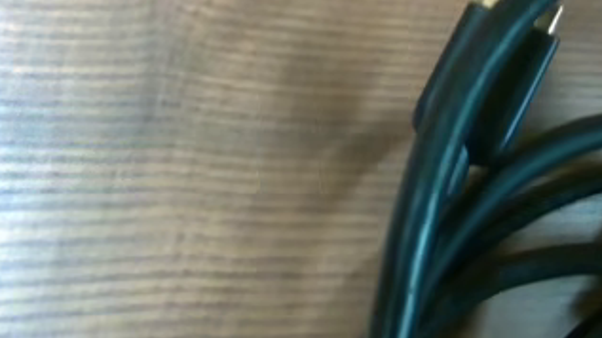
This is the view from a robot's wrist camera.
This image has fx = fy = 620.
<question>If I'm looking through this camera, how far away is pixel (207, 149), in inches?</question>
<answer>4.2 in.</answer>
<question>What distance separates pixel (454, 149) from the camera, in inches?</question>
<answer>3.0 in.</answer>
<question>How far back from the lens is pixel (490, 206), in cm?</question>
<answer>9.4 cm.</answer>
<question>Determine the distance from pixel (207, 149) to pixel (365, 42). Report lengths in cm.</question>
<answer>3.4 cm.</answer>
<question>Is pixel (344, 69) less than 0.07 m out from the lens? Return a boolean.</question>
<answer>False</answer>
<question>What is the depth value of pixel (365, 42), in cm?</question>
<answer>11.2 cm.</answer>
